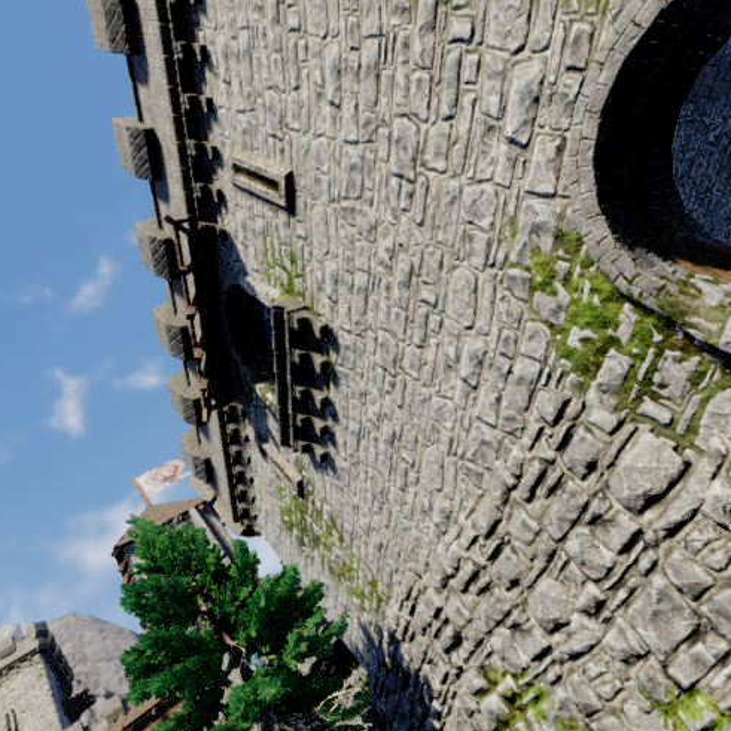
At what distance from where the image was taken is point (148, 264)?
15266mm

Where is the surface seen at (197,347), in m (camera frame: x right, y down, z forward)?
(-4.67, -0.52, 13.50)

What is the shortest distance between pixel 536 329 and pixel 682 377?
5.70ft

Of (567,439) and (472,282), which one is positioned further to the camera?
(472,282)

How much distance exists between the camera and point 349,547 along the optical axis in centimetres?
1297

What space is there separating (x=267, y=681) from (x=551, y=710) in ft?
15.4

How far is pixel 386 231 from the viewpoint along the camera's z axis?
7.64m

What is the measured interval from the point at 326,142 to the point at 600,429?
623cm

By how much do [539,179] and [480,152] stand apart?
910 millimetres

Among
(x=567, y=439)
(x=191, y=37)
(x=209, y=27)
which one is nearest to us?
(x=567, y=439)

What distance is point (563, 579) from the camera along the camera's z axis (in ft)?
21.9

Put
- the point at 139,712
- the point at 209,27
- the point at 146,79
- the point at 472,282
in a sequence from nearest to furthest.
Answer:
1. the point at 472,282
2. the point at 209,27
3. the point at 146,79
4. the point at 139,712

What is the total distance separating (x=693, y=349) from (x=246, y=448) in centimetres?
1454

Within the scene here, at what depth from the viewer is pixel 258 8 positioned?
8187 mm

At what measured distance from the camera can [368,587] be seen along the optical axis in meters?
12.9

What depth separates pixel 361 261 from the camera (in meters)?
8.40

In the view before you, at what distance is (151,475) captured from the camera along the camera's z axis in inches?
1665

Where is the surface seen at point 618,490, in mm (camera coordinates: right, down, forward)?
(3013, 1478, 5605)

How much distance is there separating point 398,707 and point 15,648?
5765cm

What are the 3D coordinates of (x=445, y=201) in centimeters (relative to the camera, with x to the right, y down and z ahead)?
(113, -229, 649)

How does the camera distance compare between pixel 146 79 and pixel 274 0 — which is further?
pixel 146 79

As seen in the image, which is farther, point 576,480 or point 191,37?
point 191,37

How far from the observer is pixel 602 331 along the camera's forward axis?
213 inches
